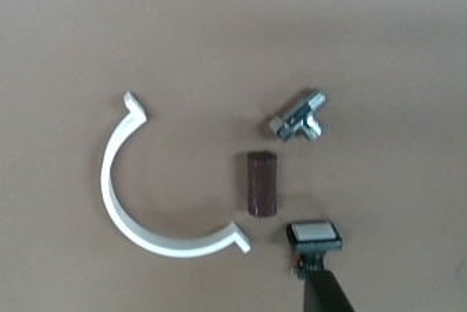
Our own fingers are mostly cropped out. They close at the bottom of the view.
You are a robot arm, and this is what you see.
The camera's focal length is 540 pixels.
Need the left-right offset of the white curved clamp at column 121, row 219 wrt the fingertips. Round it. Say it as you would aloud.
Left by five centimetres.

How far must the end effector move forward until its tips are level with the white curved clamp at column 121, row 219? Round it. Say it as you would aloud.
Thirty-six centimetres.

